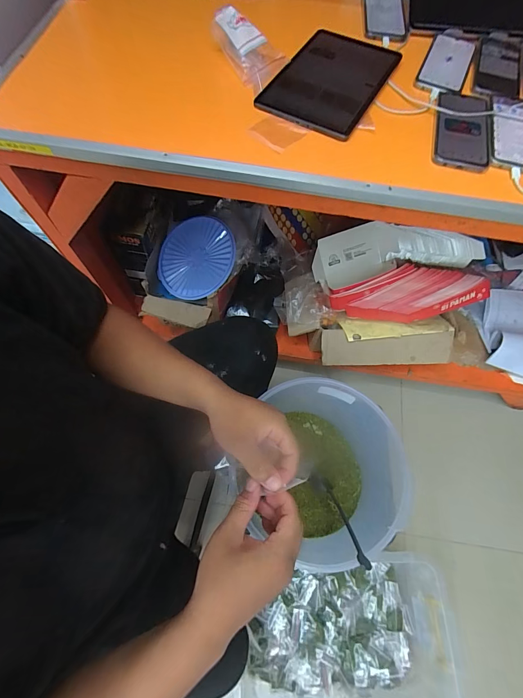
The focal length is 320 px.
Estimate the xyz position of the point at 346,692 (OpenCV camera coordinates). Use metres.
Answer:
(0.219, 0.889, 0.828)

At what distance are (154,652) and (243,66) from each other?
0.79 metres

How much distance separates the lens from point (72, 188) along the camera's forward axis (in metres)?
0.54

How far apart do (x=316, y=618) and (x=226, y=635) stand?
78.4cm

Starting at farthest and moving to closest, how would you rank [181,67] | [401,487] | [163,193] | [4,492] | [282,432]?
[163,193] > [181,67] > [401,487] > [282,432] > [4,492]

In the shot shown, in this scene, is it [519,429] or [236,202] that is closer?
[236,202]

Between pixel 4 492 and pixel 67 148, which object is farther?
pixel 67 148

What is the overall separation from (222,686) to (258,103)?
108.3 cm

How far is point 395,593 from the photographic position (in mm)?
947

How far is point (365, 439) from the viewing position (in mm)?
571

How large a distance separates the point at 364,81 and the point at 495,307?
87.2 centimetres

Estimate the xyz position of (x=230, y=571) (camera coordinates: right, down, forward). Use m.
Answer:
(-0.029, 0.207, 0.298)

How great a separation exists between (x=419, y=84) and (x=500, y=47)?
22.2 cm

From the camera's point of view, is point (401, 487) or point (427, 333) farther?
point (427, 333)

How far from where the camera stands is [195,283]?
0.95 metres

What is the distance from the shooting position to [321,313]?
93.7cm

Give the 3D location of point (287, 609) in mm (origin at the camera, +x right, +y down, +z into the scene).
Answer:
(73, 727, 892)

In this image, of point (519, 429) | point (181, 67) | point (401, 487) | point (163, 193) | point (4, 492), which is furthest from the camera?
point (519, 429)

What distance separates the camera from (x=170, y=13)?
69.8 cm

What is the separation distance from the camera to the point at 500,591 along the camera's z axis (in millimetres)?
1079

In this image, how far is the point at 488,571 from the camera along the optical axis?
111.3 centimetres

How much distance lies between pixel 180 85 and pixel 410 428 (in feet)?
4.45

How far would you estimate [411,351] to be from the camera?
3.114 feet
